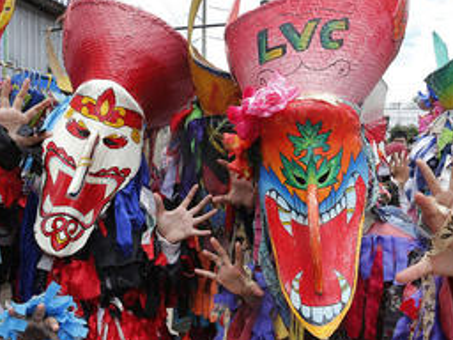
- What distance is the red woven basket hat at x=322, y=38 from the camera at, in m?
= 1.16
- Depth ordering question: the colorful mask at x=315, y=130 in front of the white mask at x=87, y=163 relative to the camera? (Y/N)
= Y
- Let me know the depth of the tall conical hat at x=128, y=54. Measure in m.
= 1.42
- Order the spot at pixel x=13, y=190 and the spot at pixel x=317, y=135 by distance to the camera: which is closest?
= spot at pixel x=317, y=135
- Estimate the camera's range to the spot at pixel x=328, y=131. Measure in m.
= 1.11
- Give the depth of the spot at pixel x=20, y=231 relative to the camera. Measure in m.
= 1.49
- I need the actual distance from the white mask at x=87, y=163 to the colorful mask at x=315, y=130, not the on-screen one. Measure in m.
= 0.55
